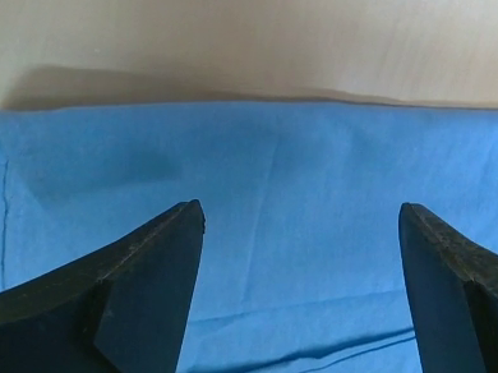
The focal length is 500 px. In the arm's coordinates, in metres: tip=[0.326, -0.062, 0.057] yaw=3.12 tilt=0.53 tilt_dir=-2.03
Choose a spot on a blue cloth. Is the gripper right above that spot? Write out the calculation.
Blue cloth: pixel (299, 367)
Spot straight below the gripper: (277, 162)
Gap right in the picture ≈ 0.006 m
Gap up in the picture ≈ -0.108 m
Picture right, in the arm's axes = (cos(yaw), sin(yaw)) = (cos(3.12), sin(3.12)) = (-1.000, 0.022)
Picture up, in the arm's axes = (-sin(yaw), cos(yaw)) = (-0.022, -1.000)
Move = gap right × picture right + gap up × picture up = 0.006 × (-1.000, 0.022) + (-0.108) × (-0.022, -1.000) = (-0.004, 0.108) m
Goal = tip + move = (0.326, -0.062) + (-0.004, 0.108) = (0.322, 0.046) m
Length of the move = √((-0.004)² + 0.108²) = 0.108 m
Lined up (within 0.02 m)? 0.108 ≥ 0.02, so no
